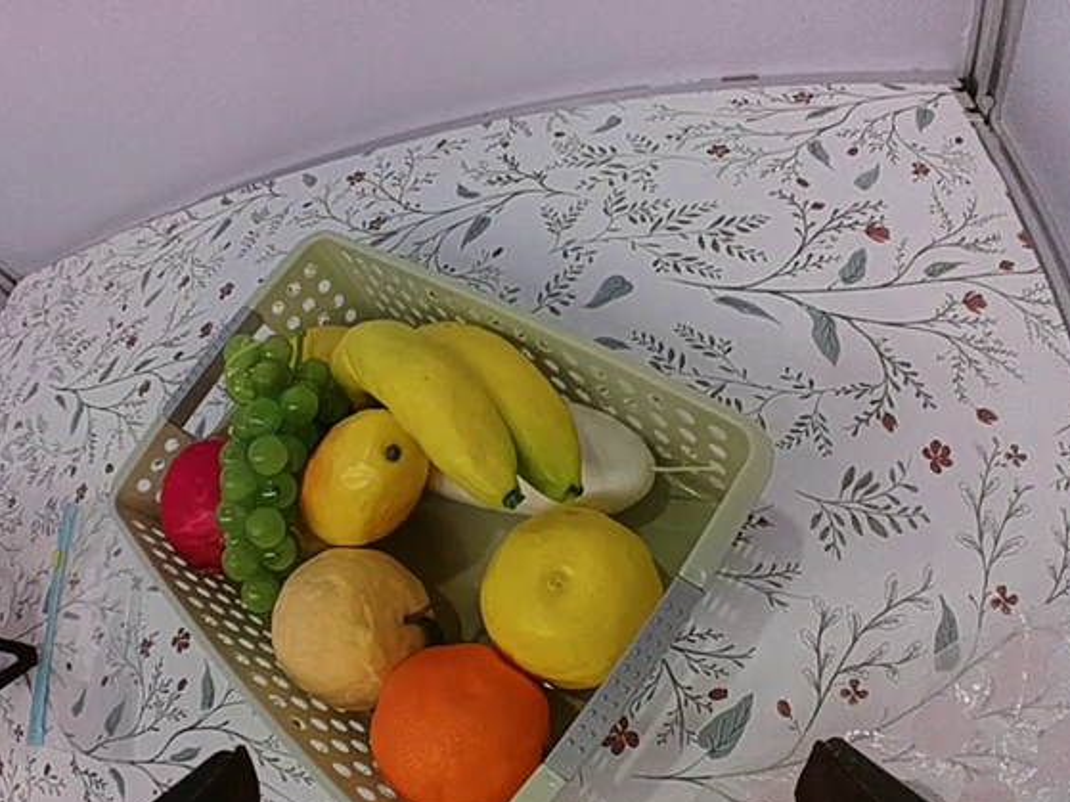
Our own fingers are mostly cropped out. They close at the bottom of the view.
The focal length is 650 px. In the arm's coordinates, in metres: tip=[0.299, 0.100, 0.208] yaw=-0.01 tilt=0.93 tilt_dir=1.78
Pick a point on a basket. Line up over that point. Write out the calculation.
Basket: at (339, 282)
Spot straight below the gripper: (660, 762)
Gap right in the image: about -0.160 m
Gap up in the image: about 0.275 m
Image right, in the arm's axes = (cos(yaw), sin(yaw)) = (cos(-0.01), sin(-0.01)) = (1.000, -0.010)
Image up, in the arm's axes = (-sin(yaw), cos(yaw)) = (0.010, 1.000)
Move = gap right * image right + gap up * image up = -0.160 * (1.000, -0.010) + 0.275 * (0.010, 1.000) = (-0.157, 0.277) m
New position = tip + move = (0.299, 0.100) + (-0.157, 0.277) = (0.142, 0.377) m
Length of the move = sqrt((-0.157)^2 + 0.277^2) = 0.318 m
Lined up already (within 0.02 m)? 0.318 >= 0.02, so no
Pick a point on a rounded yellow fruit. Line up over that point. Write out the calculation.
Rounded yellow fruit: at (569, 582)
Spot straight below the gripper: (660, 762)
Gap right in the image: about -0.022 m
Gap up in the image: about 0.070 m
Image right, in the arm's axes = (cos(yaw), sin(yaw)) = (cos(-0.01), sin(-0.01)) = (1.000, -0.010)
Image up, in the arm's axes = (-sin(yaw), cos(yaw)) = (0.010, 1.000)
Move = gap right * image right + gap up * image up = -0.022 * (1.000, -0.010) + 0.070 * (0.010, 1.000) = (-0.021, 0.070) m
New position = tip + move = (0.299, 0.100) + (-0.021, 0.070) = (0.278, 0.170) m
Length of the move = sqrt((-0.021)^2 + 0.070^2) = 0.073 m
Lined up already (within 0.02 m)? 0.073 >= 0.02, so no
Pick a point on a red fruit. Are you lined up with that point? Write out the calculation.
Red fruit: at (192, 483)
Spot straight below the gripper: (660, 762)
Gap right in the image: about -0.219 m
Gap up in the image: about 0.137 m
Image right, in the arm's axes = (cos(yaw), sin(yaw)) = (cos(-0.01), sin(-0.01)) = (1.000, -0.010)
Image up, in the arm's axes = (-sin(yaw), cos(yaw)) = (0.010, 1.000)
Move = gap right * image right + gap up * image up = -0.219 * (1.000, -0.010) + 0.137 * (0.010, 1.000) = (-0.218, 0.139) m
New position = tip + move = (0.299, 0.100) + (-0.218, 0.139) = (0.081, 0.239) m
Length of the move = sqrt((-0.218)^2 + 0.139^2) = 0.259 m
Lined up (within 0.02 m)? 0.259 >= 0.02, so no
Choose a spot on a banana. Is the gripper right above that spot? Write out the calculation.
Banana: at (536, 416)
Spot straight below the gripper: (660, 762)
Gap right in the image: about -0.027 m
Gap up in the image: about 0.133 m
Image right, in the arm's axes = (cos(yaw), sin(yaw)) = (cos(-0.01), sin(-0.01)) = (1.000, -0.010)
Image up, in the arm's axes = (-sin(yaw), cos(yaw)) = (0.010, 1.000)
Move = gap right * image right + gap up * image up = -0.027 * (1.000, -0.010) + 0.133 * (0.010, 1.000) = (-0.026, 0.133) m
New position = tip + move = (0.299, 0.100) + (-0.026, 0.133) = (0.273, 0.233) m
Length of the move = sqrt((-0.026)^2 + 0.133^2) = 0.136 m
Lined up (within 0.02 m)? 0.136 >= 0.02, so no
